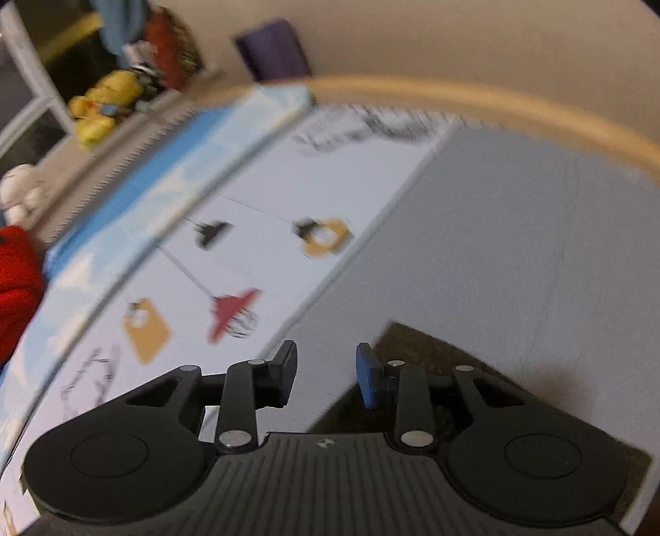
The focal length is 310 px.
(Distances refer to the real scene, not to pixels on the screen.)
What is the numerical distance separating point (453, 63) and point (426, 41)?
0.329ft

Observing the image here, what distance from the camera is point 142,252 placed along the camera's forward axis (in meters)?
0.46

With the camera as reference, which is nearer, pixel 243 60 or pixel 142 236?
pixel 142 236

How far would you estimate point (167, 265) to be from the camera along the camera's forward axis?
414 mm

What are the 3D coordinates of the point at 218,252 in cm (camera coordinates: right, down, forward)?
(-14.3, -3.1, 38.8)

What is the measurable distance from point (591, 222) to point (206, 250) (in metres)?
0.47

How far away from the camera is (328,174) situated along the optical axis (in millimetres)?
416

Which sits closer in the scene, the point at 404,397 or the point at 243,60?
the point at 404,397

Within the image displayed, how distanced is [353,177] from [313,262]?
0.14 m

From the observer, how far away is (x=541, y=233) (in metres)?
0.25

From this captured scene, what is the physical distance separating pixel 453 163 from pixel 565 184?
14.9cm

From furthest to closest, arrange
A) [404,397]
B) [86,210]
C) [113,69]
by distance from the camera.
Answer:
[113,69]
[86,210]
[404,397]

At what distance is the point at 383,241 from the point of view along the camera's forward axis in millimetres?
310

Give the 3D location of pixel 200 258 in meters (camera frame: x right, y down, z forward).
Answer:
(-0.174, -0.024, 0.396)

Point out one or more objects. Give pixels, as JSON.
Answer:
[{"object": "pants", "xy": [446, 359]}]

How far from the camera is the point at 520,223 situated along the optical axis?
26.5 centimetres

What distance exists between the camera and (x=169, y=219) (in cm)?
49.0

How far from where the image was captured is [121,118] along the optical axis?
913mm
